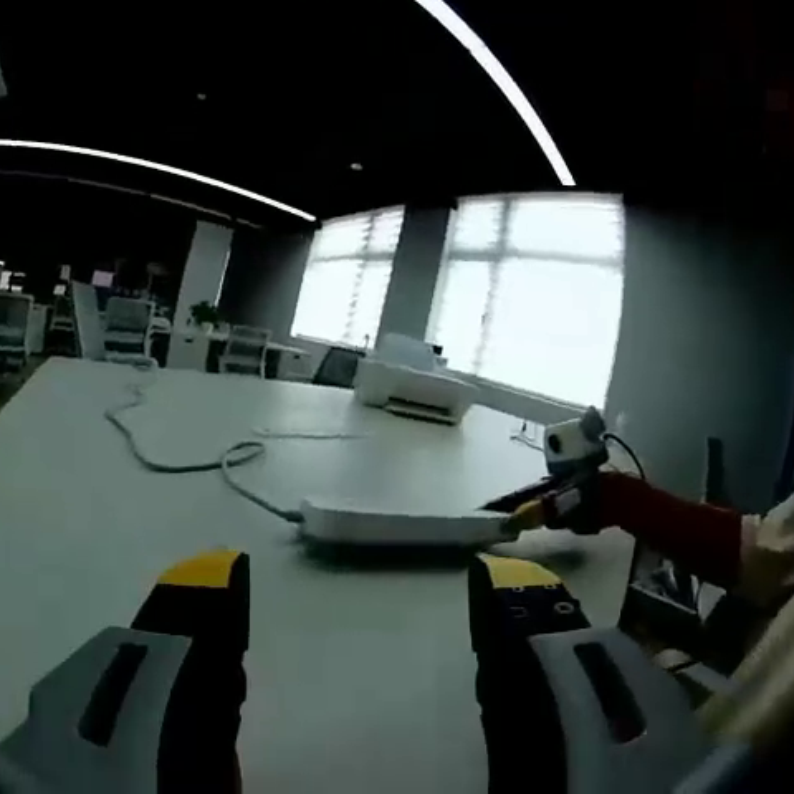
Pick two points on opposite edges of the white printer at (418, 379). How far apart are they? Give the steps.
Actual size ≈ 43.0 cm
Opposite edges: (360, 363), (475, 395)
Size in the image = √((475 − 360)² + (395 − 363)²) = 119 px
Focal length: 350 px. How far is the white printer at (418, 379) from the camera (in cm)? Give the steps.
Distance from the camera = focal length × actual size ÷ size in the image = 350 × 43.0 ÷ 119 = 126.5 cm
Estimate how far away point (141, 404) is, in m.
0.567
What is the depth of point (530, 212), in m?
2.410
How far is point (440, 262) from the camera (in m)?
3.080
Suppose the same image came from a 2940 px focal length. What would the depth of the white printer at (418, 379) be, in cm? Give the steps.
Distance from the camera = focal length × actual size ÷ size in the image = 2940 × 43.0 ÷ 119 = 1062.4 cm
